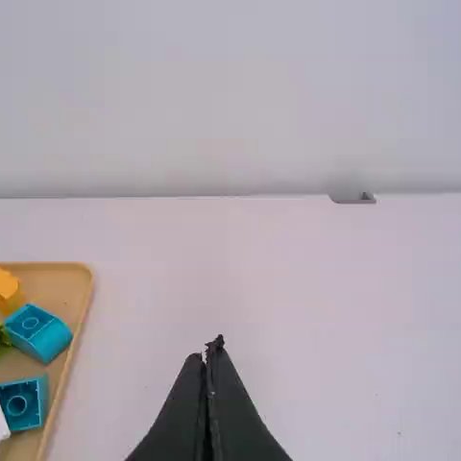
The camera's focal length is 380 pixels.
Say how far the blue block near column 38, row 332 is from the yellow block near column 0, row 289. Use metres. 0.065 metres
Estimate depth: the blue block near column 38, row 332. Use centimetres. 30.9 centimetres
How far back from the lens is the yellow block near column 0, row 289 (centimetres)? 33.9 centimetres
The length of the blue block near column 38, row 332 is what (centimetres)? 5.9 centimetres
